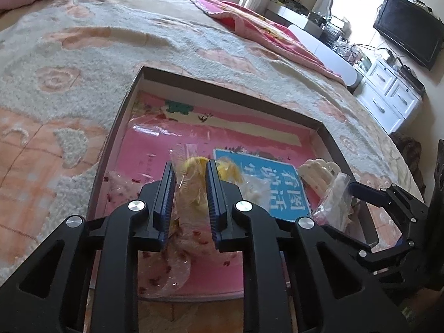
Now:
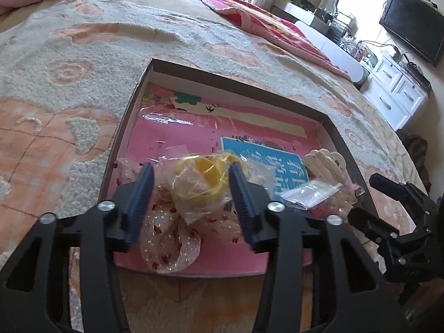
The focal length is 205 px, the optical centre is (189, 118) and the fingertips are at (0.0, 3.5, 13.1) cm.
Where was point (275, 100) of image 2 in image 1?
[269, 108]
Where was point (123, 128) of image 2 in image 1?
[112, 140]
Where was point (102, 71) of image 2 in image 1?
[91, 78]
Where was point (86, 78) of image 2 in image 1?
[75, 86]
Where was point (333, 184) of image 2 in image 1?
[329, 195]
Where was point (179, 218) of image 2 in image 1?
[170, 239]
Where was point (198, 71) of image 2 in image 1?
[190, 79]
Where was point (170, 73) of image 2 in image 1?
[161, 80]
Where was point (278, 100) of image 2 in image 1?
[272, 108]
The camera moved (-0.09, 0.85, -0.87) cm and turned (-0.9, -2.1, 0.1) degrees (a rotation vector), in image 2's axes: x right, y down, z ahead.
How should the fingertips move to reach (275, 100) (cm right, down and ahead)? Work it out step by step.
Same point in image 1: (269, 108)
Lens distortion: small
Corrected for the turn = (269, 108) rotated by (0.9, 2.1, -0.1) degrees = (278, 104)
Disparity in y = 104 - 100 = 4 px, too small to triangulate
Depth by eye ≈ 28.3 cm
Right of the camera ≈ 12.7 cm
Down from the camera ≈ -2.7 cm
From the fingertips = (right, down, depth) - fingertips = (12.7, -2.7, 28.3) - (0.0, 3.5, 13.1) = (12.7, -6.2, 15.2) cm
If I closed now, would that point be between the fingertips? no
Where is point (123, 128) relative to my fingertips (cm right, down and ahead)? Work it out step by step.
Same point in image 1: (112, 140)
Lens distortion: small
Corrected for the turn = (112, 140) rotated by (0.9, 2.1, -0.1) degrees = (121, 137)
Disparity in y = 137 - 128 = 9 px, too small to triangulate
Depth by eye ≈ 15.5 cm
Right of the camera ≈ -5.2 cm
Down from the camera ≈ 0.8 cm
From the fingertips = (right, down, depth) - fingertips = (-5.2, 0.8, 15.5) - (0.0, 3.5, 13.1) = (-5.2, -2.7, 2.4) cm
If I closed now, would that point be between the fingertips? no
